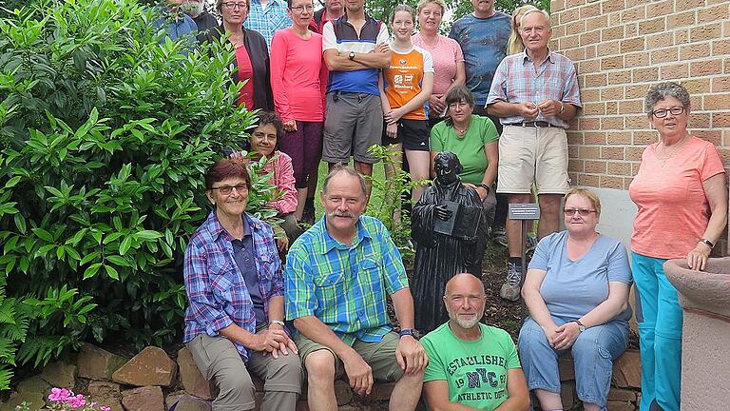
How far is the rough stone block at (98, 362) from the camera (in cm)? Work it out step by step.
Edge pixels: (79, 352), (119, 368)
Real size ≈ 24.7 cm
Apparent size = √((119 − 79)² + (368 − 352)²) = 43 px
Focal length ≈ 770 px
Distance from the camera = focal length × real size / apparent size = 770 × 24.7 / 43 = 442.3 cm
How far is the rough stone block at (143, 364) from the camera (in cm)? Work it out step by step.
Edge pixels: (113, 373), (175, 373)
Real size ≈ 35.2 cm
Apparent size = 175 − 113 = 62 px
Distance from the camera = focal length × real size / apparent size = 770 × 35.2 / 62 = 437.2 cm
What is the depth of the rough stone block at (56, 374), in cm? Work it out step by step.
Edge pixels: (40, 374), (76, 374)
Real size ≈ 20.1 cm
Apparent size = 76 − 40 = 36 px
Distance from the camera = focal length × real size / apparent size = 770 × 20.1 / 36 = 429.9 cm
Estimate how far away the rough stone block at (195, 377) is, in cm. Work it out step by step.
Edge pixels: (179, 350), (211, 400)
Real size ≈ 33.1 cm
Apparent size = √((211 − 179)² + (400 − 350)²) = 59 px
Distance from the camera = focal length × real size / apparent size = 770 × 33.1 / 59 = 432.0 cm
